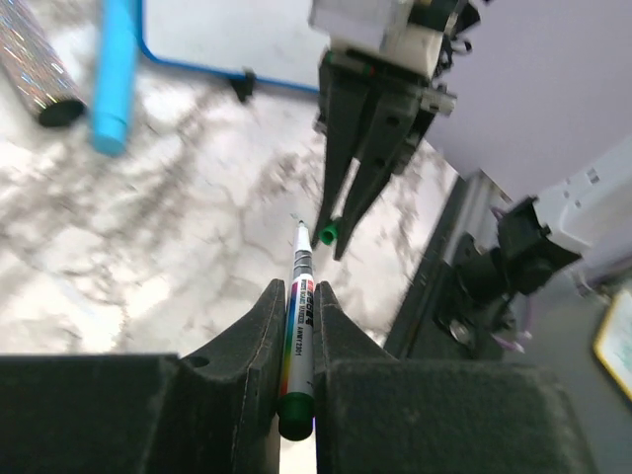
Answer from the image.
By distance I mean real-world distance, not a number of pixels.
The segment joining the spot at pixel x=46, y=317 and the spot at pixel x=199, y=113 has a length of 25.9 cm.
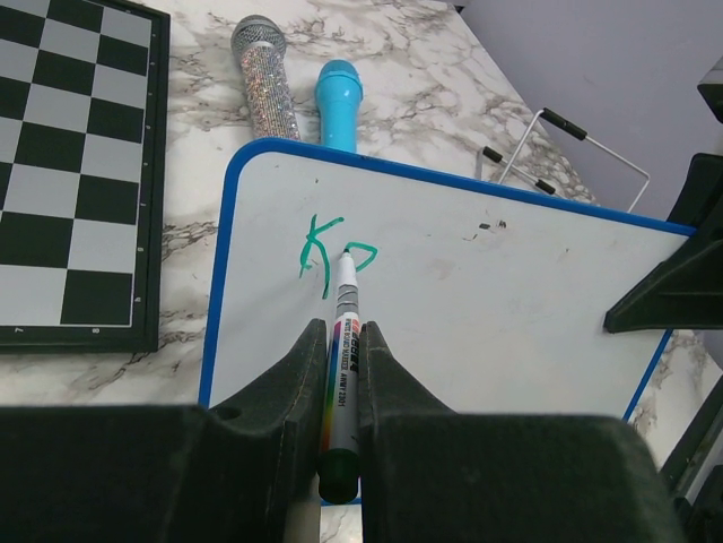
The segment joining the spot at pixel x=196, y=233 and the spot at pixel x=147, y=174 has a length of 5.2 cm.
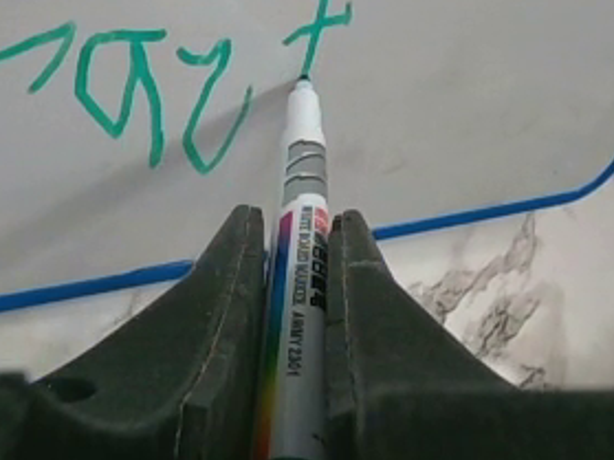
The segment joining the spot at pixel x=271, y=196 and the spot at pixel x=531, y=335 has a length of 14.9 cm.
